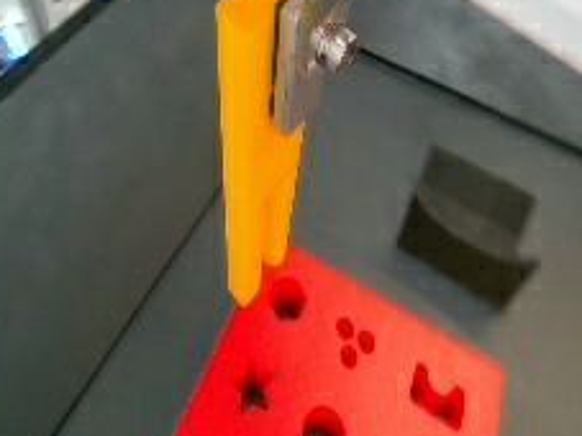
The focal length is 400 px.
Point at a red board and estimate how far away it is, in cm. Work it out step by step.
Position in the image: (324, 383)
Endpoints: (208, 370), (501, 370)
Size in the image = 501 − 208 = 293 px
Real size ≈ 25.4 cm
Distance = focal length × real size ÷ size in the image = 400 × 25.4 ÷ 293 = 34.7 cm
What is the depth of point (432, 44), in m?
0.589
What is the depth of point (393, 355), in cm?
35.4
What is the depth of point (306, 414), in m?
0.335
